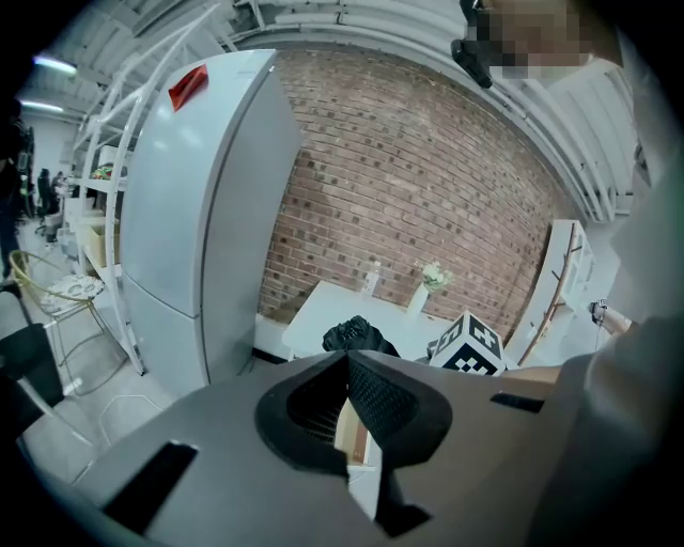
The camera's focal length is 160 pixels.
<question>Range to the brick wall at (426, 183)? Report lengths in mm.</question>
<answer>Around 832 mm.</answer>
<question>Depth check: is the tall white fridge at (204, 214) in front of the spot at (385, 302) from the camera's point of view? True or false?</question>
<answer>True.</answer>
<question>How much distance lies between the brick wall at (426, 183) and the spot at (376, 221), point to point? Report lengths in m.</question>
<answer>0.397 m or so.</answer>
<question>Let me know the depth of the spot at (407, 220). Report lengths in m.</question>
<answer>Depth: 0.885 m.</answer>
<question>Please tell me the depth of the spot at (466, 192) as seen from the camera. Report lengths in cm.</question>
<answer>The depth is 83.5 cm.</answer>
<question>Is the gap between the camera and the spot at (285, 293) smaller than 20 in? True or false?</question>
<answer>False.</answer>
